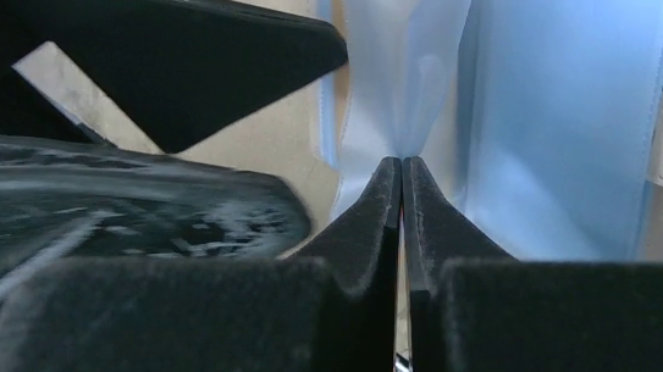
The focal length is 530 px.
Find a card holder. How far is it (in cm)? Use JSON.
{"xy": [554, 12], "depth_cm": 14.7}
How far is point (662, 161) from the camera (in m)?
0.14
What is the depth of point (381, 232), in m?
0.09
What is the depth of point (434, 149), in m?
0.16
